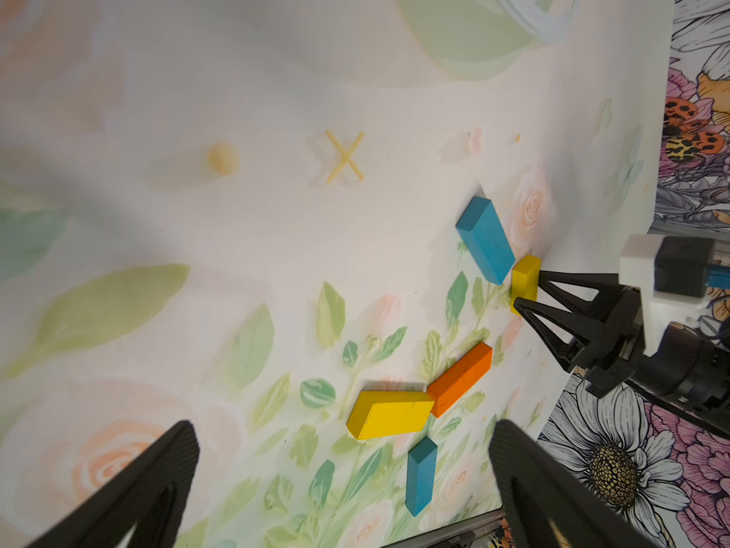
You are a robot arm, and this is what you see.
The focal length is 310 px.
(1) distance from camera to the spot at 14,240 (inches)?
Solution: 3.6 inches
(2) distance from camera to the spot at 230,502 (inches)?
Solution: 7.3 inches
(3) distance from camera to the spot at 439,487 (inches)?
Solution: 15.8 inches
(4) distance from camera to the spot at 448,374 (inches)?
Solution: 11.9 inches
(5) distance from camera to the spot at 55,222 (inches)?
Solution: 3.7 inches
